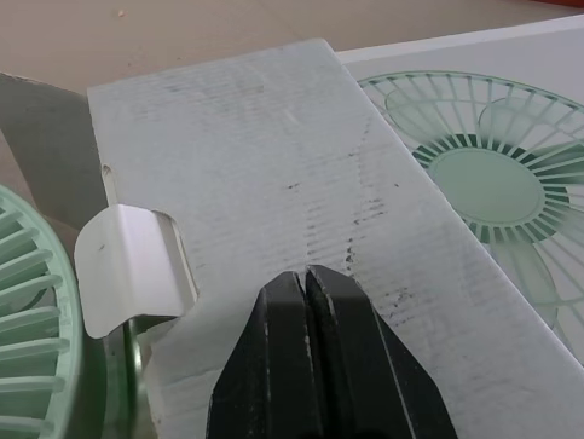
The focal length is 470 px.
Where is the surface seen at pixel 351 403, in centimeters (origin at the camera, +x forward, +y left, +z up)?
(6.0, -0.7, -2.3)

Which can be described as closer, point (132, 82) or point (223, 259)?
point (223, 259)

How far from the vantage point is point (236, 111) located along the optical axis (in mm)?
144

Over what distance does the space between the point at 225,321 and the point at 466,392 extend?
5.0 cm

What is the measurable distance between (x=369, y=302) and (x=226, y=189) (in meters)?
0.06

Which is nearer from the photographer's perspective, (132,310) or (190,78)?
(132,310)

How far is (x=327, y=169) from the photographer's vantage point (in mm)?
130

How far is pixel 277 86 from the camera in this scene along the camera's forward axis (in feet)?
0.50

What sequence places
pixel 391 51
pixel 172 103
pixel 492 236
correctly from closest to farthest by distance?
1. pixel 492 236
2. pixel 172 103
3. pixel 391 51

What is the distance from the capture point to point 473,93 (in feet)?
0.53

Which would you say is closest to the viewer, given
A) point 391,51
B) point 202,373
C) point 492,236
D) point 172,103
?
point 202,373

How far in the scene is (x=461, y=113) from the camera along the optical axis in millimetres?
154

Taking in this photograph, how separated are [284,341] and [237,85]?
10.3 centimetres

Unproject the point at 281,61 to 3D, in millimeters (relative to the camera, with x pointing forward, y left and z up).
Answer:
(159, 4, 52)

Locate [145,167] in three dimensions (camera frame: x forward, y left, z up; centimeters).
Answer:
(12.7, 4.0, 1.4)

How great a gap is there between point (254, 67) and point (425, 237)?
0.08 meters

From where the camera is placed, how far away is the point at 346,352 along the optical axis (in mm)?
66

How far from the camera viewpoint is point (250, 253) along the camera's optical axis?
11.2 centimetres

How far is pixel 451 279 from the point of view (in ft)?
0.36

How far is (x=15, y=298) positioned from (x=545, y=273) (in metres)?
0.12

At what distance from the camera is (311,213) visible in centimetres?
12.0

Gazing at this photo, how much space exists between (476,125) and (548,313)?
67 millimetres

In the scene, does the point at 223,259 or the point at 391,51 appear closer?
the point at 223,259
